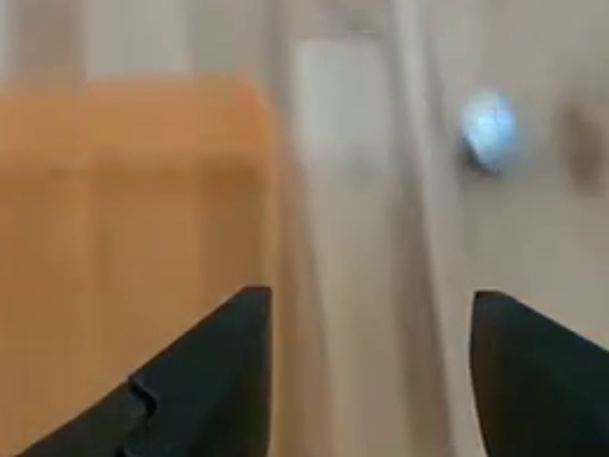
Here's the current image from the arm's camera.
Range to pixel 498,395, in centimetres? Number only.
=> 9.5
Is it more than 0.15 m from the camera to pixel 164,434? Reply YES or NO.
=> NO
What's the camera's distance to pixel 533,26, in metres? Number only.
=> 0.303
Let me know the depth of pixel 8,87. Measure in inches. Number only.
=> 12.5
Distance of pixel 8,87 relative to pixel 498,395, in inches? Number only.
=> 11.0
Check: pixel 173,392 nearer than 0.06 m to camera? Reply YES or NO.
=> NO
